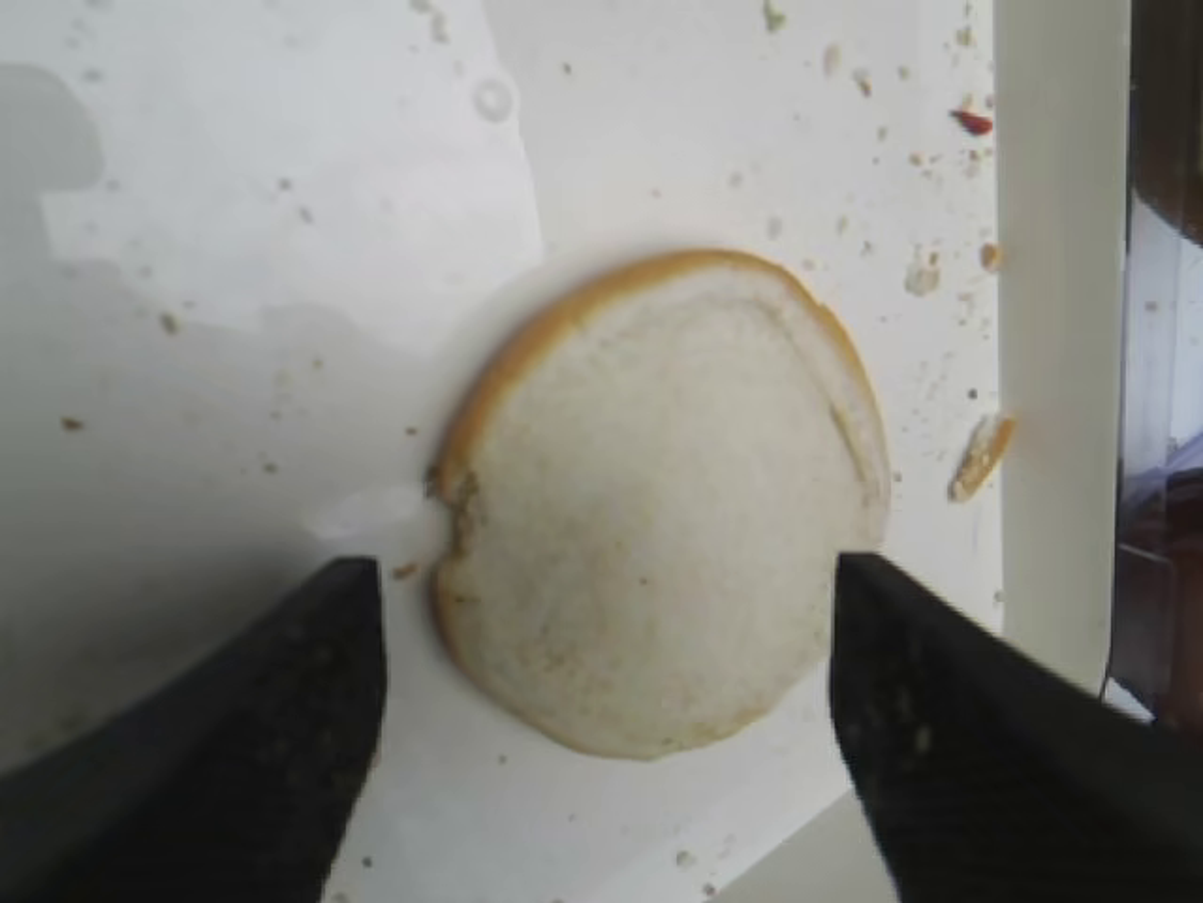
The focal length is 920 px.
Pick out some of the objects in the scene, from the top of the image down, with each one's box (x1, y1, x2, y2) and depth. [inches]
- bread crumb: [821, 43, 842, 77], 6.6 in
- small red flake: [951, 109, 994, 137], 7.6 in
- round bread slice: [436, 250, 889, 760], 6.1 in
- bread crumb: [947, 414, 1015, 502], 8.6 in

